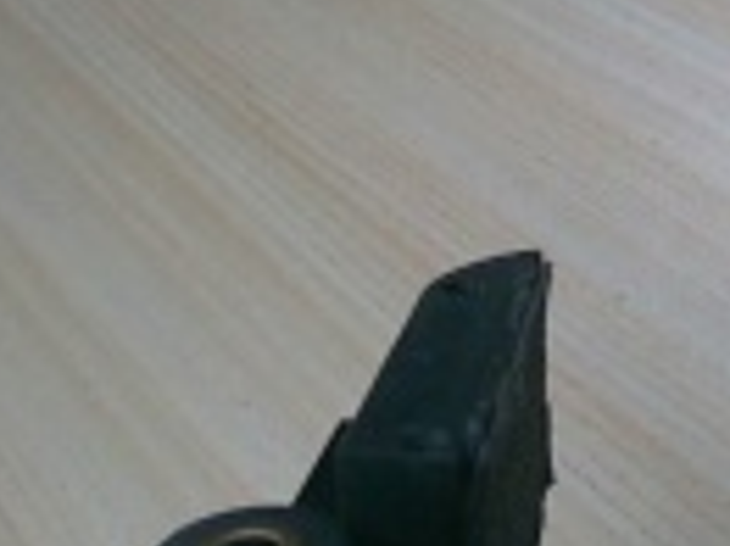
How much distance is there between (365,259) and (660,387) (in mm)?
56

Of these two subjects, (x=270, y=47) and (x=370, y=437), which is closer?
(x=370, y=437)

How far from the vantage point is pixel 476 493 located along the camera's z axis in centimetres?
7.2

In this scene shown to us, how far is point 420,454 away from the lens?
0.072 m

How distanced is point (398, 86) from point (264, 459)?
73mm

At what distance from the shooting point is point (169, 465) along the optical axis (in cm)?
19.1

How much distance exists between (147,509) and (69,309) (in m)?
0.045

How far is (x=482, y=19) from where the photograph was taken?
0.223 metres

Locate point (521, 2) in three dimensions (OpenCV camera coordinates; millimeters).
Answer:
(29, -50, 222)

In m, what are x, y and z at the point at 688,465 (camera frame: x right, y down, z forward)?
(0.043, 0.026, 0.157)

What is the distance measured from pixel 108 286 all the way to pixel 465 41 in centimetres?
7.4

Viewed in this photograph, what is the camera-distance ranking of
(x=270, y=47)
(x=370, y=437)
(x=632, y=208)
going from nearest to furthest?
(x=370, y=437) < (x=632, y=208) < (x=270, y=47)

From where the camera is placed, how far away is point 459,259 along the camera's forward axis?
193mm

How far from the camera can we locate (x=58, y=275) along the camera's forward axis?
0.224 metres

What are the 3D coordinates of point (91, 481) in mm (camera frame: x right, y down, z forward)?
(-39, 31, 195)

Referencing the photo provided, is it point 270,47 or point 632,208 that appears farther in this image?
point 270,47

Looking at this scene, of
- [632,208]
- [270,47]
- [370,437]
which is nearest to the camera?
[370,437]

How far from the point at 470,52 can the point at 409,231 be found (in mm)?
40

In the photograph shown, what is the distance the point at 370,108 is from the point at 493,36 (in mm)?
26

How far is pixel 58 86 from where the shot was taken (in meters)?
0.256

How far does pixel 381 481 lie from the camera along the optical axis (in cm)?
7.3

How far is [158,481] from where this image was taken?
7.50 inches
